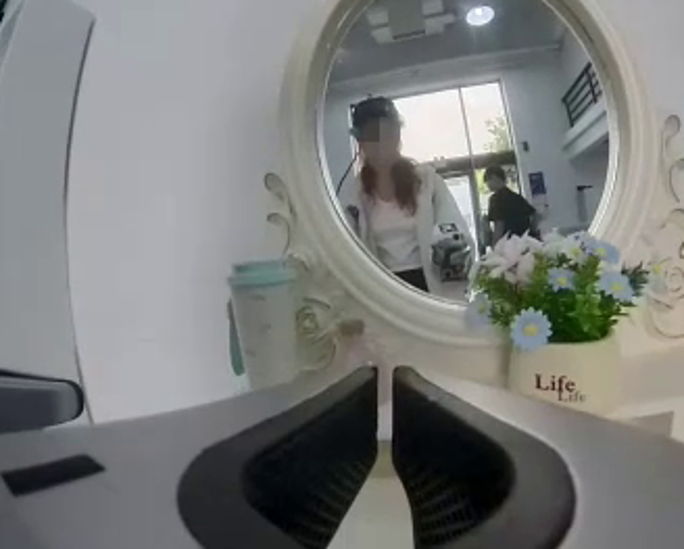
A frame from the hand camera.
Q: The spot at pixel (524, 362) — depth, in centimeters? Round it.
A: 29 cm
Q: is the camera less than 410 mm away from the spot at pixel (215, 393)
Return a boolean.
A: False
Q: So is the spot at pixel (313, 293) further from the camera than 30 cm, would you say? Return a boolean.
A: True
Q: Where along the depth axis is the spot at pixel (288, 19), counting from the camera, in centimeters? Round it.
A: 45 cm
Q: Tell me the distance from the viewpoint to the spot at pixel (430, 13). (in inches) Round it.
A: 15 in
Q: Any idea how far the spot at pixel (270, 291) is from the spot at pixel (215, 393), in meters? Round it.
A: 0.33 m
